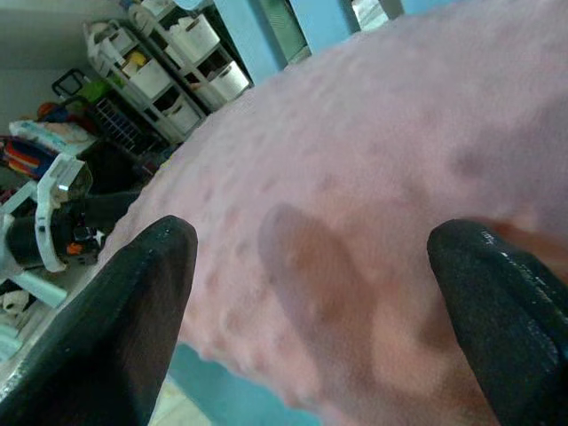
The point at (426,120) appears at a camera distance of 13 centimetres.
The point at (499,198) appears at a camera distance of 10 centimetres.
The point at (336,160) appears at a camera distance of 15 centimetres.
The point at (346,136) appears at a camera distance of 15 centimetres.
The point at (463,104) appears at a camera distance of 13 centimetres.
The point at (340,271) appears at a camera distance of 12 centimetres.
